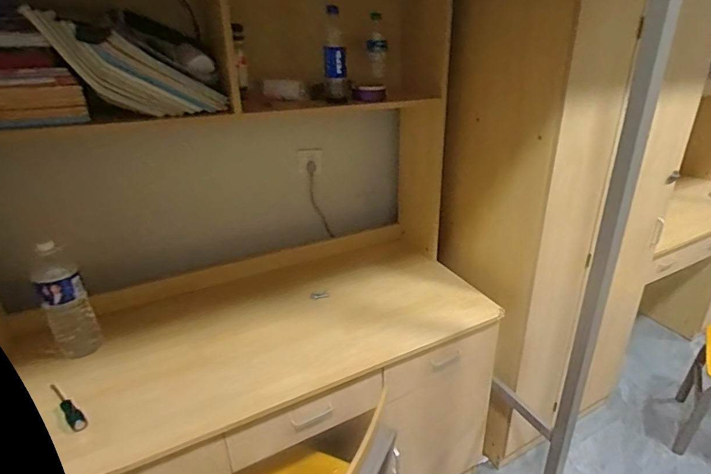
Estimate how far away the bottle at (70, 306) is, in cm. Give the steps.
Edge pixels: (41, 242), (86, 355)
Real span across the view ≈ 28.3 cm
Apparent span = √((86 − 41)² + (355 − 242)²) = 122 px
Focal length ≈ 450 px
Depth = focal length × real span ÷ apparent span = 450 × 28.3 ÷ 122 = 104.4 cm
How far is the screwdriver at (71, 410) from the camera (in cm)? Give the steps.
Edge pixels: (53, 384), (77, 432)
Real span across the view ≈ 11.4 cm
Apparent span = √((77 − 53)² + (432 − 384)²) = 54 px
Depth = focal length × real span ÷ apparent span = 450 × 11.4 ÷ 54 = 95.0 cm
